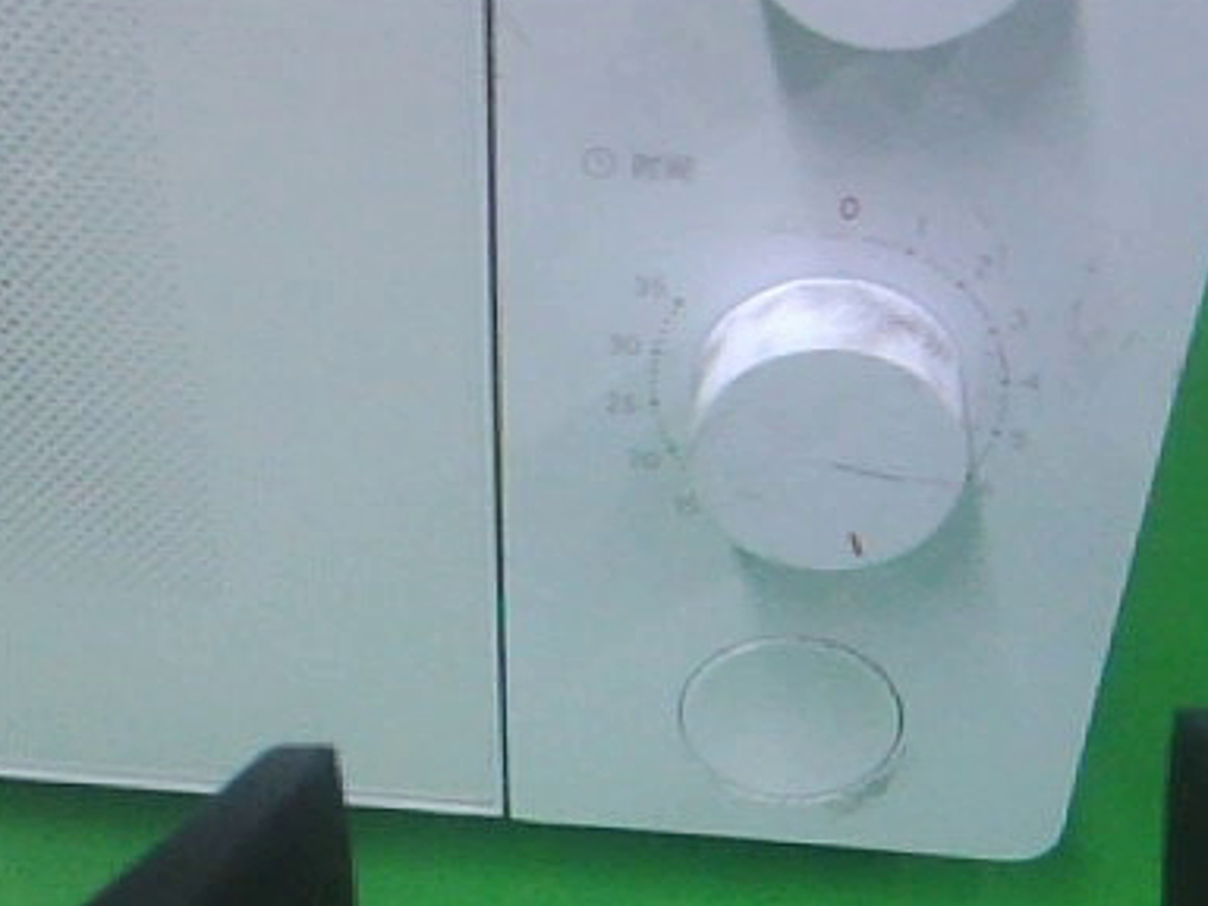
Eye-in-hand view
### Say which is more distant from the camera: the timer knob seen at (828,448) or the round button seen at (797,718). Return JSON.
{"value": "round button"}

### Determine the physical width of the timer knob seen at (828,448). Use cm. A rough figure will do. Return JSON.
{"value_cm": 4}

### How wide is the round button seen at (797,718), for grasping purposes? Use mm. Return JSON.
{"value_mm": 35}

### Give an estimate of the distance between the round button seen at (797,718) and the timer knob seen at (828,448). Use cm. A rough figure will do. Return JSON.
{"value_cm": 6}

